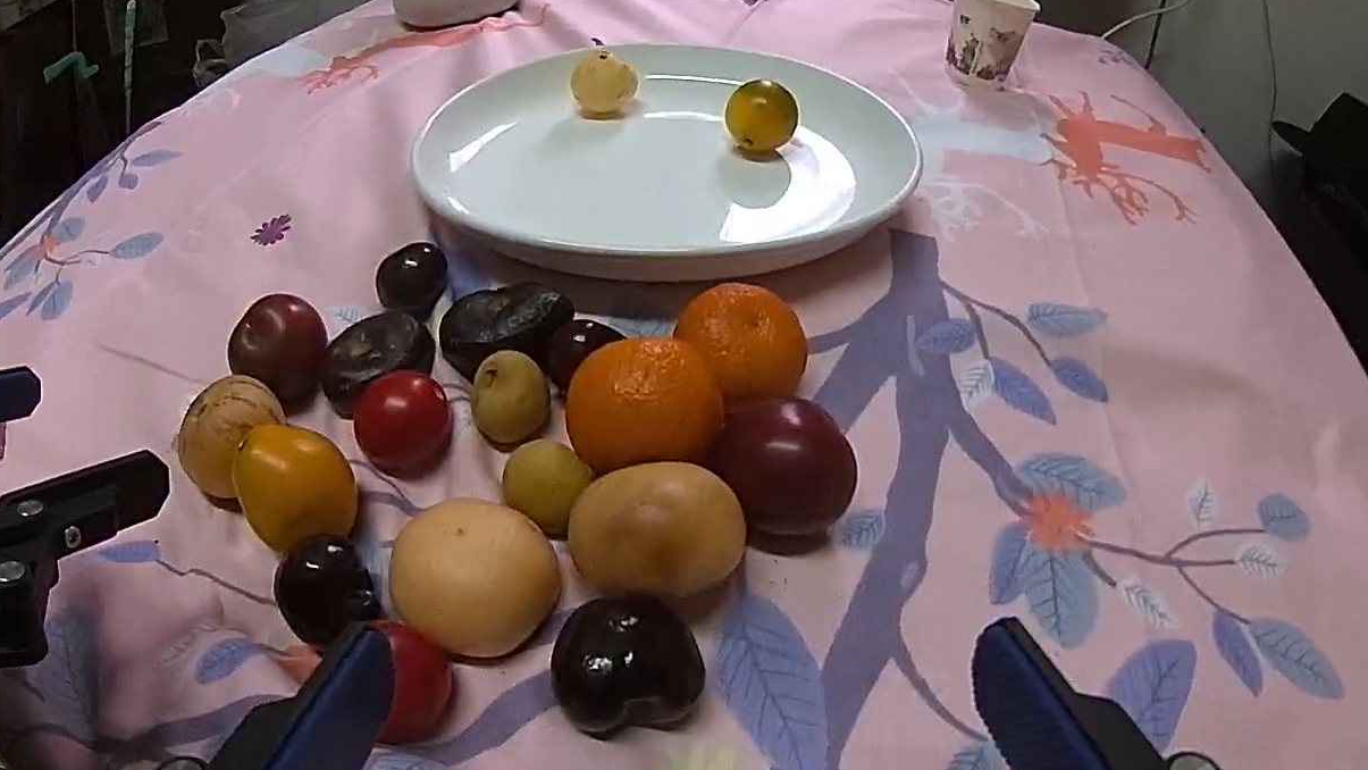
Q1. How far is the tan fruit at (x=662, y=526) from me, looking through this camera?
A) 0.167m
B) 0.091m
C) 0.050m
A1. A

Q2. To pick up the dark purple fruit at (x=624, y=659), how wide is it across?
A) 0.071m
B) 0.036m
C) 0.050m
D) 0.100m
A2. B

Q3. Quick one: depth of the plate?
A) 0.234m
B) 0.329m
A3. B

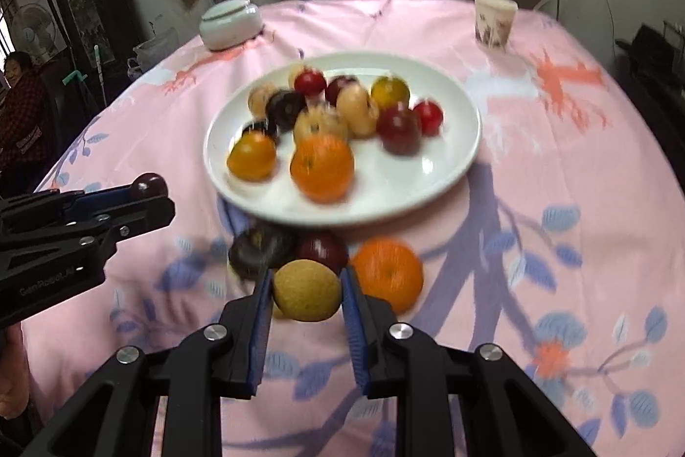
Q4. How far is the orange tomato at (x=252, y=158) from me, looking through this camera?
A) 0.169m
B) 0.241m
C) 0.345m
A4. B

Q5. To pick up the orange tomato at (x=252, y=158), how wide is it across?
A) 0.022m
B) 0.068m
C) 0.039m
A5. C

Q6. Quick one: depth of the paper cup?
A) 0.181m
B) 0.107m
C) 0.307m
A6. C

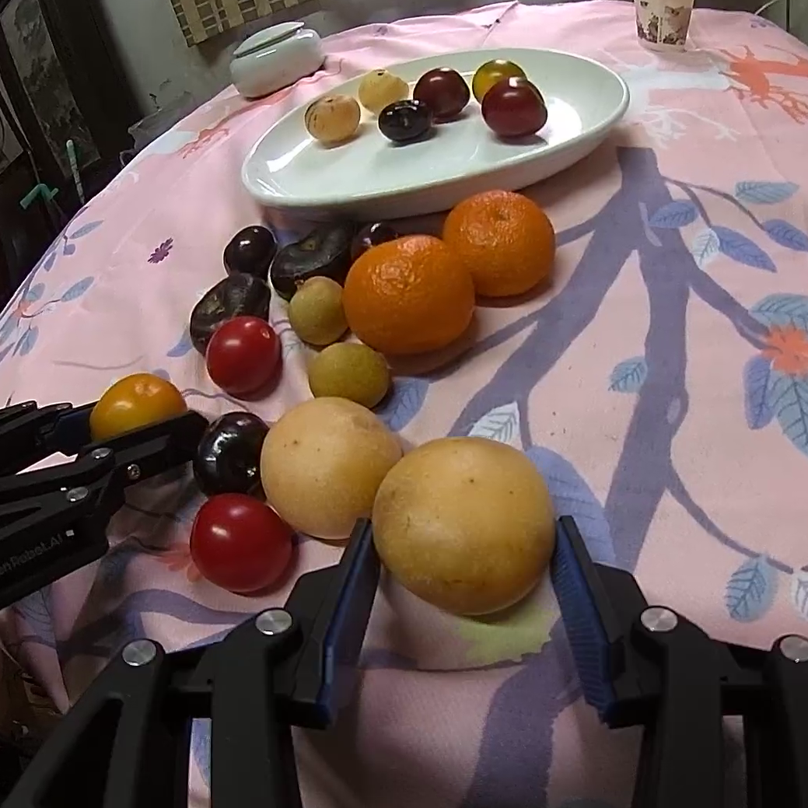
Q7. How far is the pale yellow round fruit at (x=463, y=520) from me, looking through this camera?
A) 0.310m
B) 0.178m
C) 0.102m
D) 0.541m
A7. C

Q8. To pick up the pale yellow round fruit at (x=463, y=520), how wide is it across?
A) 0.044m
B) 0.029m
C) 0.101m
D) 0.067m
A8. A

Q9. Quick one: depth of the white oval plate?
A) 1.128m
B) 0.266m
C) 0.547m
A9. B

